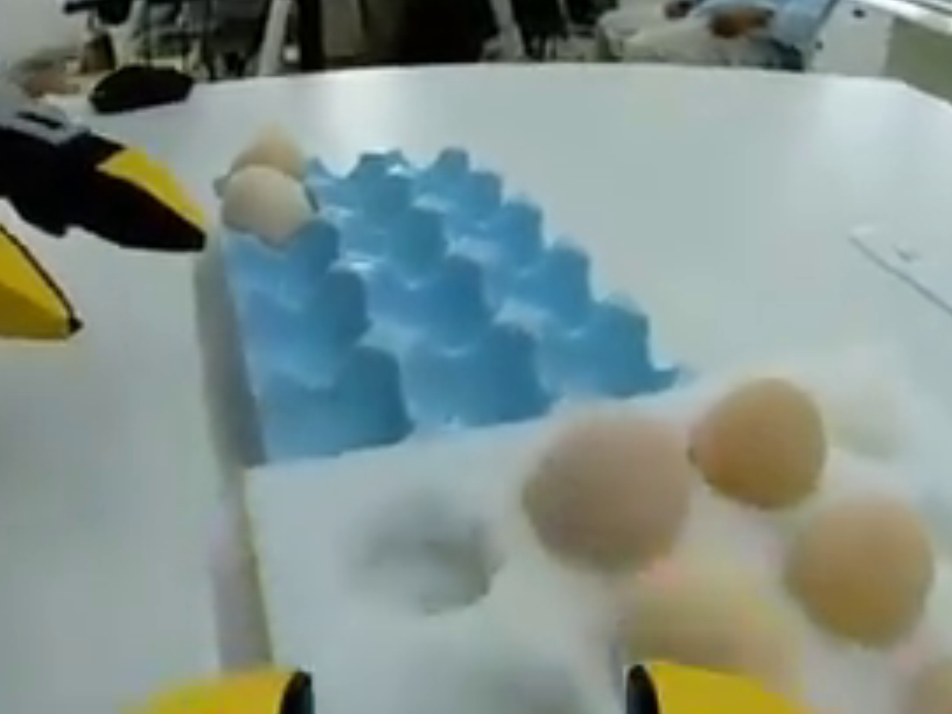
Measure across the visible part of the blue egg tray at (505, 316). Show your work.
Actual size ~ 14.4 cm
Edge pixels: (238, 327), (585, 260)
Size in pixels = sqrt((585 - 238)**2 + (327 - 260)**2) = 353 px
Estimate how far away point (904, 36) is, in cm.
255.0
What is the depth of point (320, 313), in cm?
27.6
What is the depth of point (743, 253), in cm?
40.1
